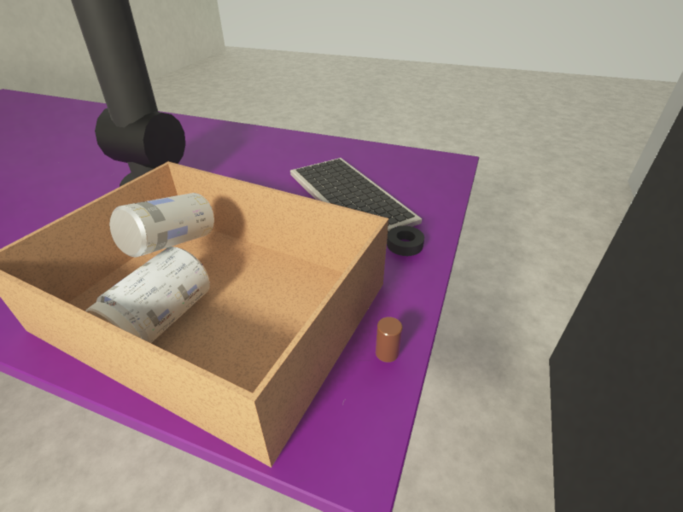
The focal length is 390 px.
How far does the can @ (160, 224) lie from the point of view of this shot? Report lengths in metres. Number only. Answer: 0.496
Is the surface at (246, 172) at a shallower depth than the jar @ (154, 294)? Answer: No
At what distance from the camera does the cylinder @ (388, 339) appear? Report lengths in metres. Number only. Answer: 0.462
Give the 3D distance separating the cylinder @ (388, 339) and the can @ (160, 224). Report lengths in metres. Number only. Answer: 0.317
In this picture, how far from the camera is the surface at (286, 321)? Report lengths in metres. Number only. Answer: 0.540
What is the direct line distance between the jar @ (154, 294) and the surface at (309, 225)? Report lengths in metres. Number only. Answer: 0.233
Seen from the camera, which is farther off, the surface at (363, 218) or the surface at (227, 256)? Answer: surface at (227, 256)
How far apart are the surface at (363, 218) and the surface at (487, 244) in real space, point to point? Report lengths in metres. Number only. Answer: 1.370
